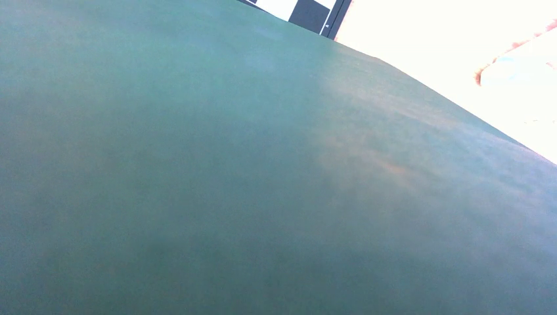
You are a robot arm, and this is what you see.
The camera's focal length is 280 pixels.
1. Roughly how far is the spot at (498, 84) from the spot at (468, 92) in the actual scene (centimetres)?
4.5 centimetres.
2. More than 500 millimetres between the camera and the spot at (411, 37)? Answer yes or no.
No.
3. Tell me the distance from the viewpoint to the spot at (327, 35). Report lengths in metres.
0.291 metres.
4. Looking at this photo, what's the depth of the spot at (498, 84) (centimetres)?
35.0 centimetres.
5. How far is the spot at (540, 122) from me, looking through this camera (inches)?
14.2 inches.
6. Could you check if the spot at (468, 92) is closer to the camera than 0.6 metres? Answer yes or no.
Yes.
